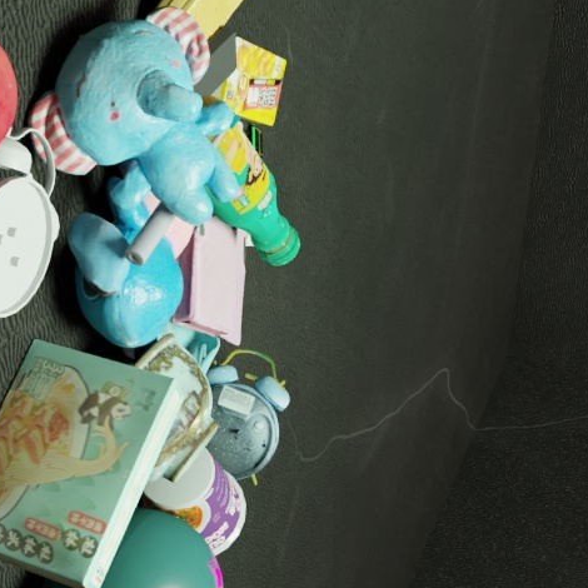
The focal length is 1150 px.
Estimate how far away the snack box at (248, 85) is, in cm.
125.5
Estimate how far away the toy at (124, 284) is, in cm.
107.4
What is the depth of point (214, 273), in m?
1.20
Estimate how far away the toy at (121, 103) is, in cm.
93.9
